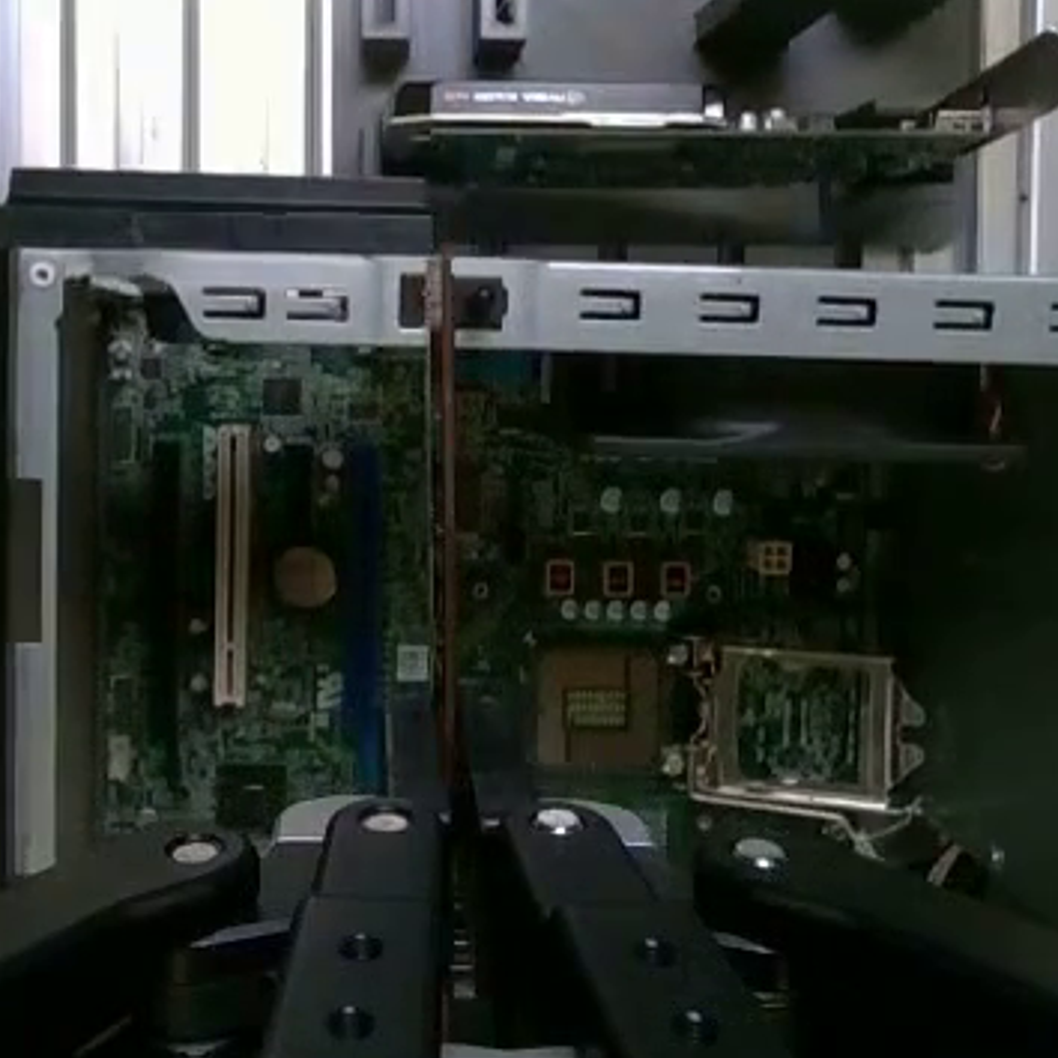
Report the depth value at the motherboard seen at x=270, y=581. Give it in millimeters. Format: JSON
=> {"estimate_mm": 374}
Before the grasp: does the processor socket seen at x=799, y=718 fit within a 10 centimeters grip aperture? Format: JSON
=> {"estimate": true}
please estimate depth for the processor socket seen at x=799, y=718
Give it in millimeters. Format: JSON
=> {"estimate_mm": 378}
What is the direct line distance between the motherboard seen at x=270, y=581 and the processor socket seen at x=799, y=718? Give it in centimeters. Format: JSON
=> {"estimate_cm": 18}
